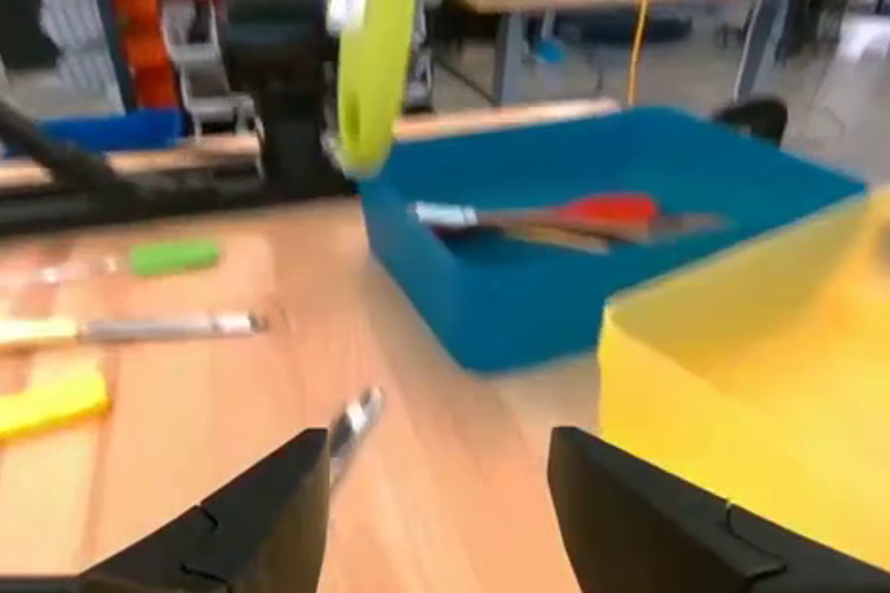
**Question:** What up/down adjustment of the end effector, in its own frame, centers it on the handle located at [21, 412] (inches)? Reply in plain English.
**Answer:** You'd move 3.1 inches down.

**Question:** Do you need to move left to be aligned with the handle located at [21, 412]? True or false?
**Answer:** true

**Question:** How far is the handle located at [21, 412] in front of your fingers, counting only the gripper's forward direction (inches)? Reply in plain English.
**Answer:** Roughly 6.7 inches.

